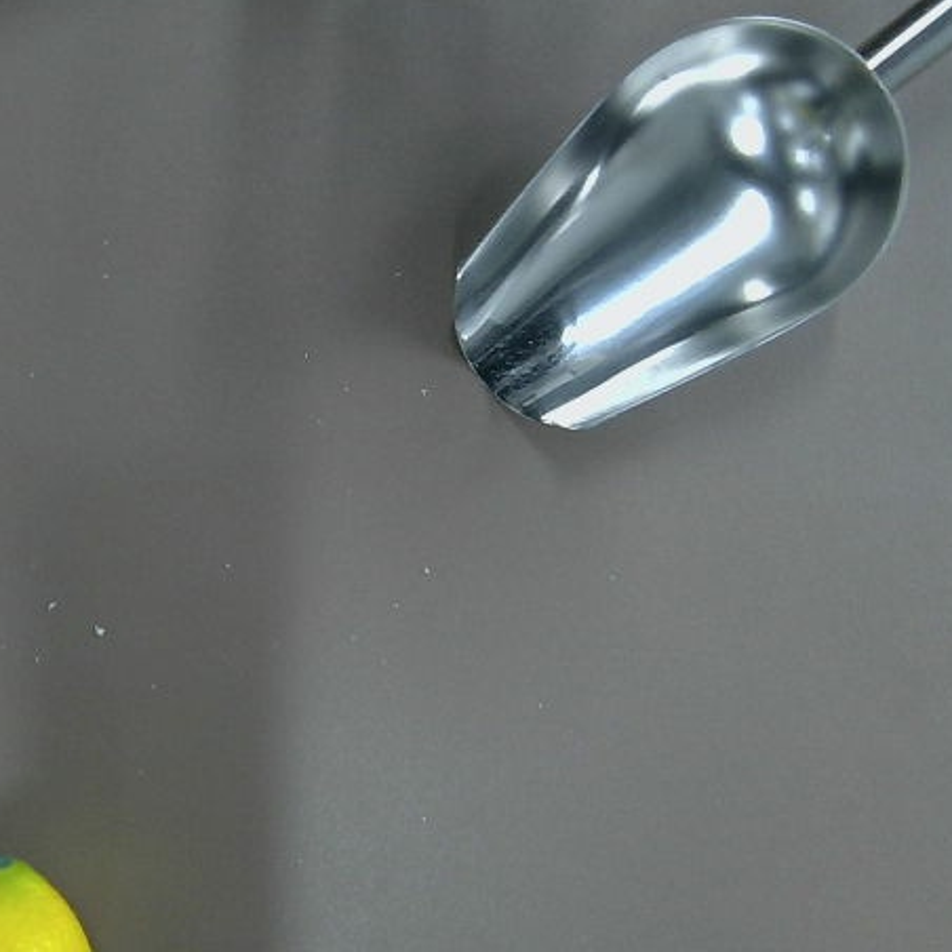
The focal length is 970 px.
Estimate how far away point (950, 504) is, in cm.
33.7
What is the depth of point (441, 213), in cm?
34.6
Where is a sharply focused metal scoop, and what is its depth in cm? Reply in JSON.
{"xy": [723, 194], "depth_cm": 31.6}
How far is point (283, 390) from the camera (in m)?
0.348
